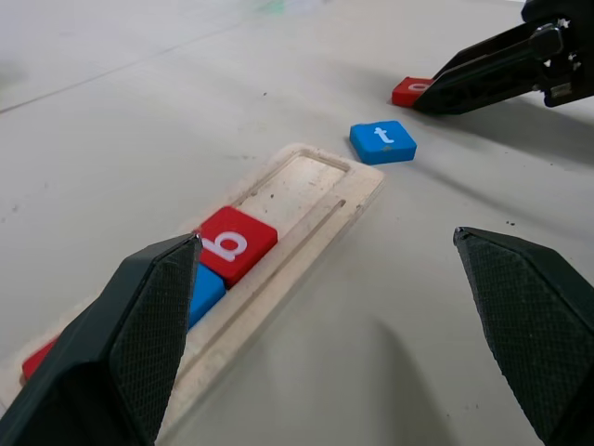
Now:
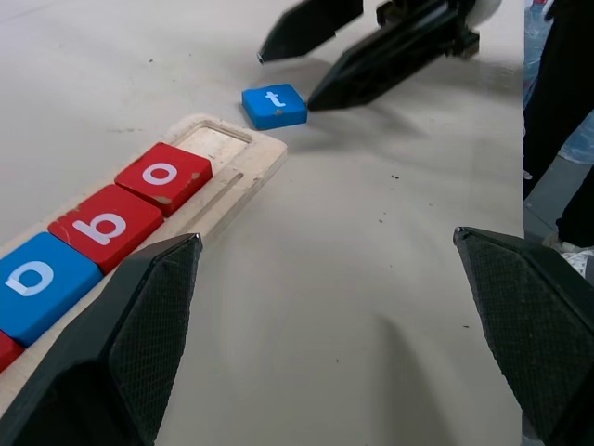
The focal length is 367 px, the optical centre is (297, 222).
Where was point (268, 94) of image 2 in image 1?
[377, 130]
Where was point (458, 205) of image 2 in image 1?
[585, 257]
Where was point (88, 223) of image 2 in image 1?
[213, 241]
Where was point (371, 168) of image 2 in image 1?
[483, 210]
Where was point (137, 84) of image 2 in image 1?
[253, 116]
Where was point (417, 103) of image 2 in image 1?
[532, 144]
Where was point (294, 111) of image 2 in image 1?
[402, 149]
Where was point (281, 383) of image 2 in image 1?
[389, 424]
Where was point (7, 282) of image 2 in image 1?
hidden
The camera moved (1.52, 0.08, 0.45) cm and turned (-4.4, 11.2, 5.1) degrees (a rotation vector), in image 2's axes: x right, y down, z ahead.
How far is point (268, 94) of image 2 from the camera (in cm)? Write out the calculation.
Match in image 1: (377, 130)
Lens distortion: small
Corrected for the turn = (377, 130) rotated by (4.4, -11.2, -5.1) degrees = (295, 98)
Parallax in x = 295 - 268 = 27 px
Pixels from centre = 295 - 297 = -2 px
Depth = (focal length × move right - pixels from centre × move ahead) / parallax = (367 × 1.52 - (-2) × 0.45) / 27 = (557.84 - (-0.9)) / 27 = 558.74 / 27 = 20.7 cm
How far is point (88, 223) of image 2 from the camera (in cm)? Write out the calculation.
Match in image 1: (213, 241)
Lens distortion: small
Corrected for the turn = (213, 241) rotated by (4.4, -11.2, -5.1) degrees = (134, 224)
Parallax in x = 134 - 88 = 46 px
Pixels from centre = 134 - 297 = -163 px
Depth = (focal length × move right - pixels from centre × move ahead) / parallax = (367 × 1.52 - (-163) × 0.45) / 46 = (557.84 - (-73.35)) / 46 = 631.19 / 46 = 13.7 cm
